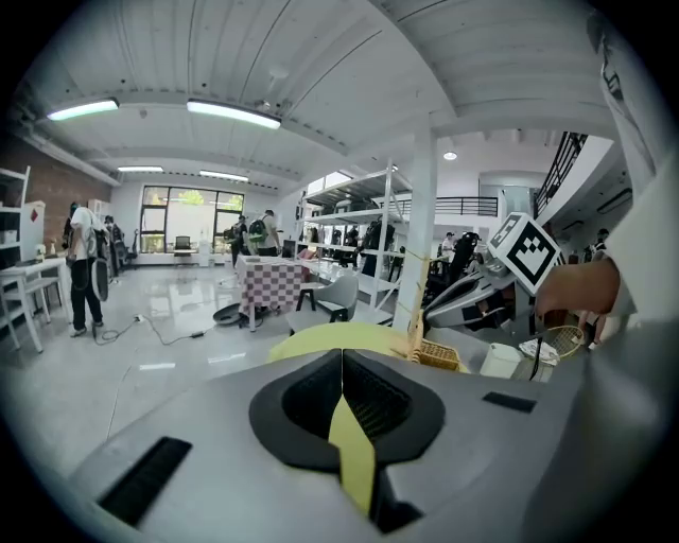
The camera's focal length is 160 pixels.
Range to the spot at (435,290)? Roughly 1.90 m
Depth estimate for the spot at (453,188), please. Roughly 6.03 m
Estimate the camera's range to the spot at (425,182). Roughly 1.55 m
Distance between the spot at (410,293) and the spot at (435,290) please Roughly 0.44 m
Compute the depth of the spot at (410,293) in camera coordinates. Roughly 1.77 m
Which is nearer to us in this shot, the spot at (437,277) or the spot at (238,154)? The spot at (437,277)
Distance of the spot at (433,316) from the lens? Roughly 0.20 m
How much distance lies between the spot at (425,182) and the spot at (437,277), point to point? Roughly 1.16 m
